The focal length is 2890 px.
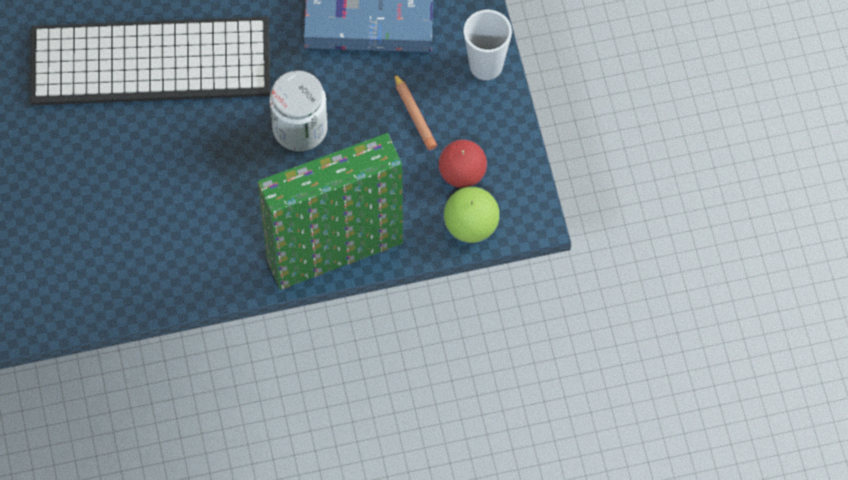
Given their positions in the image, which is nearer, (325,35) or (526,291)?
(325,35)

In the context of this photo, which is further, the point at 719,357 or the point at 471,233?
the point at 719,357

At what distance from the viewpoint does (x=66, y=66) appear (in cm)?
431.8

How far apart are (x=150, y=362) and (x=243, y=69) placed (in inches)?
26.94

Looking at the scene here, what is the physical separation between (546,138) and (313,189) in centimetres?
107.2

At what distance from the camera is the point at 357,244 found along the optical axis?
4155mm

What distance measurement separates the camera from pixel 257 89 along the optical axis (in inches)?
169.54

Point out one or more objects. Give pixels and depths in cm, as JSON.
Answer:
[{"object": "jar", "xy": [298, 111], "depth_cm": 417.8}, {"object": "box", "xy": [332, 211], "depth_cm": 402.0}]

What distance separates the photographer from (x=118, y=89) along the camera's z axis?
4.303 metres

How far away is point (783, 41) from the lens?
503.9cm

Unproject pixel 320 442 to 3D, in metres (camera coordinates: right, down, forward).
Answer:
(-0.170, 0.332, 4.733)

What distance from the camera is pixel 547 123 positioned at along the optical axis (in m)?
4.973

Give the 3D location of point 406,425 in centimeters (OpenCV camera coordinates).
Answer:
(-2.9, 30.5, 474.5)

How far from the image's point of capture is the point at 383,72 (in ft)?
14.220

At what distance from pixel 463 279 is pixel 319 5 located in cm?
70.0

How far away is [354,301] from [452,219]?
2.289ft

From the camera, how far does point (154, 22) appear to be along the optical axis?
4.353 metres
